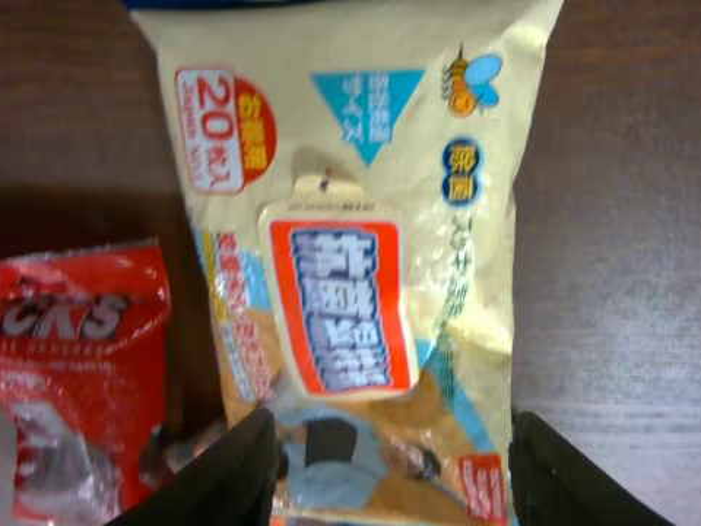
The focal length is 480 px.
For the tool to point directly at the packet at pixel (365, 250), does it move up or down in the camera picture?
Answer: Go up to aim at the packet at pixel (365, 250).
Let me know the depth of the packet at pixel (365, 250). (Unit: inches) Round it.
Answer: The packet at pixel (365, 250) sits about 6 inches away.
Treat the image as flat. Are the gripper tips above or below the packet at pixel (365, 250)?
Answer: The gripper tips appear below the packet at pixel (365, 250) in the image.
